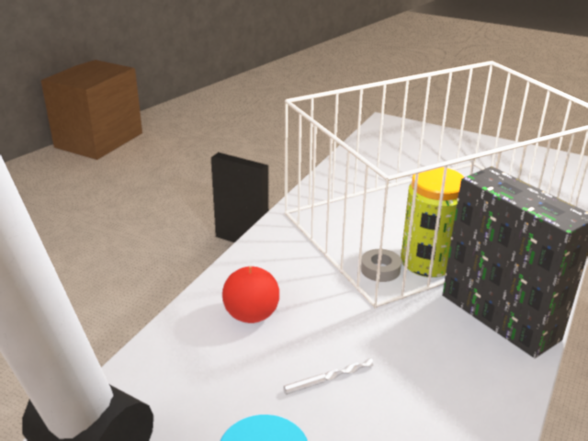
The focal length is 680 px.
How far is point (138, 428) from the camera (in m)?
0.650
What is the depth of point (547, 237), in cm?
80.4
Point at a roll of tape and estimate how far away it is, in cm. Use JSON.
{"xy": [387, 270], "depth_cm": 101.0}
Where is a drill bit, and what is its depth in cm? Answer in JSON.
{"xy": [324, 377], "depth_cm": 83.7}
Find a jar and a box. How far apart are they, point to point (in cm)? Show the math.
Jar: at (429, 221), depth: about 97.1 cm
Box: at (515, 258), depth: about 85.4 cm
Offset across the image: about 9.7 cm
Depth offset = 97.1 - 85.4 = 11.7 cm
Total distance = sqrt(offset across the image^2 + depth offset^2) = sqrt(9.7^2 + 11.7^2) = 15.2 cm
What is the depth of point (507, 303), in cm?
88.9
